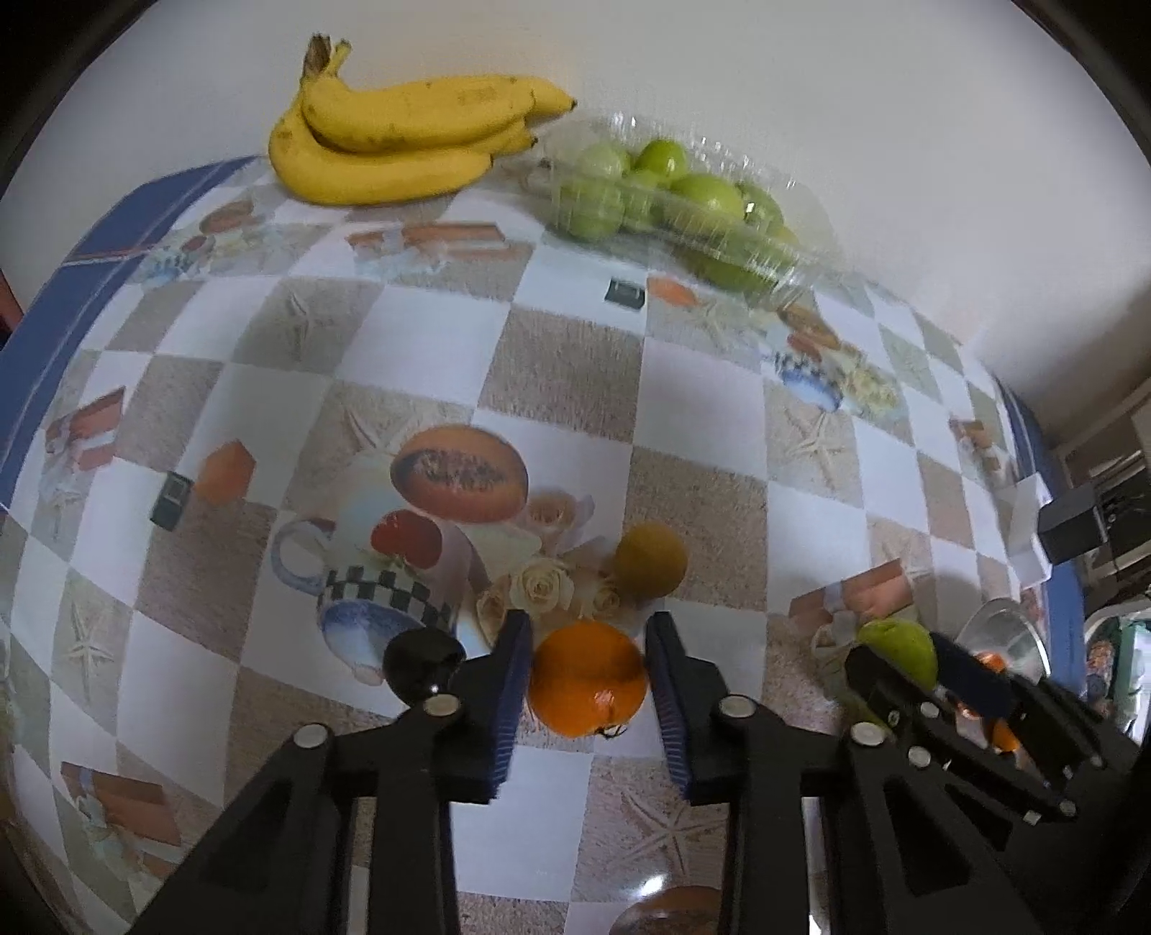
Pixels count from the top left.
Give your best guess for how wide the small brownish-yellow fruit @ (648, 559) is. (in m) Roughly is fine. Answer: It measures about 0.03 metres.
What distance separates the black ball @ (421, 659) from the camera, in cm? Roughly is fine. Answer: Roughly 12 centimetres from the viewpoint.
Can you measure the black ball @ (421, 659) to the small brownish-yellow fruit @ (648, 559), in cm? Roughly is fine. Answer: Looks like 8 centimetres.
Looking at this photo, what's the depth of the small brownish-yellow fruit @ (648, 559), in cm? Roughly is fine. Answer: Roughly 15 centimetres from the viewpoint.
